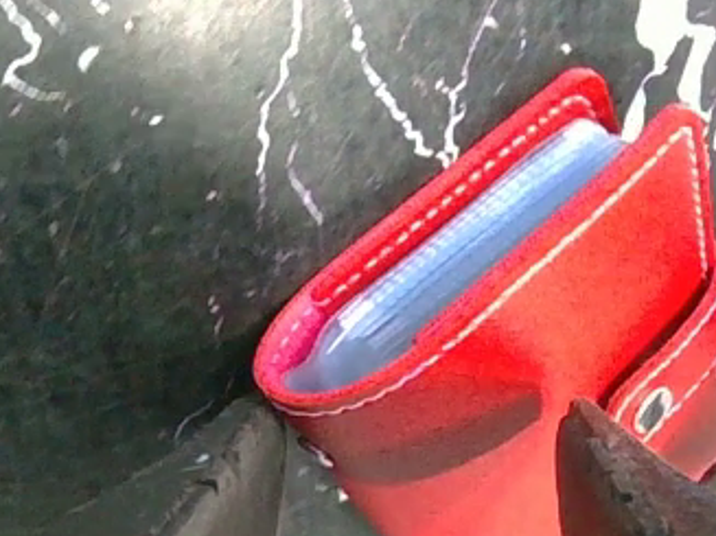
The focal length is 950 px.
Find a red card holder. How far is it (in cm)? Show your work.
Position in the image: (598, 318)
Edges: (364, 511), (713, 225)
Apparent size = √((713 - 364)² + (511 - 225)²) = 451 px
Physical size ≈ 7.5 cm
Distance from the camera = focal length × physical size / apparent size = 950 × 7.5 / 451 = 15.8 cm
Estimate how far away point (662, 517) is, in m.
0.09
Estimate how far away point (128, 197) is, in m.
0.12
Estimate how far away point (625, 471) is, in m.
0.10
